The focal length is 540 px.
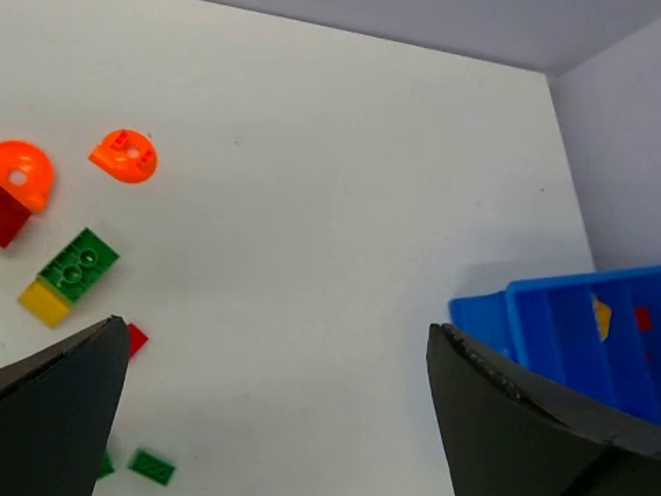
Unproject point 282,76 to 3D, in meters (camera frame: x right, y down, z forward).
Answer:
(-0.050, -0.175, 0.552)

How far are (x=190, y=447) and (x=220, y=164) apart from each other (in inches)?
9.65

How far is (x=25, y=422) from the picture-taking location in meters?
0.091

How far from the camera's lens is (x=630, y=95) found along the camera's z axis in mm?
770

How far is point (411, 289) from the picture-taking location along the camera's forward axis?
0.575m

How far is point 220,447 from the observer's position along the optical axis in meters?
0.422

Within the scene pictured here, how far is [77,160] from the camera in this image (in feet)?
1.370

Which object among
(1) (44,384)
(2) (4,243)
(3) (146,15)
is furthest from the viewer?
(3) (146,15)

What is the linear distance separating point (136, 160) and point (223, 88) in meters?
0.123

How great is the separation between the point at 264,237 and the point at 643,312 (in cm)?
54.0

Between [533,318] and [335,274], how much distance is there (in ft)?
0.783

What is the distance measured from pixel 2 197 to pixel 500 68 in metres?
0.655

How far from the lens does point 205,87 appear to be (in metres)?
0.499

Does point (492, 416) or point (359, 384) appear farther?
point (359, 384)

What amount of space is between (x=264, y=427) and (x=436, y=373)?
33.5cm

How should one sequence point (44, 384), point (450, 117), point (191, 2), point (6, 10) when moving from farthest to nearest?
point (450, 117) → point (191, 2) → point (6, 10) → point (44, 384)

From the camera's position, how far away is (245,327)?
0.461m

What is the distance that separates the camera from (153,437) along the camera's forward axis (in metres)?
0.396

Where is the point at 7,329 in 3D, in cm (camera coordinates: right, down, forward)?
(-22.7, 5.7, 36.1)

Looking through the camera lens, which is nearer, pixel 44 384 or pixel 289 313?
pixel 44 384

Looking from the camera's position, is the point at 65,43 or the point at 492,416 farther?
the point at 65,43

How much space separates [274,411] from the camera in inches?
17.93

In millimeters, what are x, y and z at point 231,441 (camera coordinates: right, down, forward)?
(-81, 158, 428)
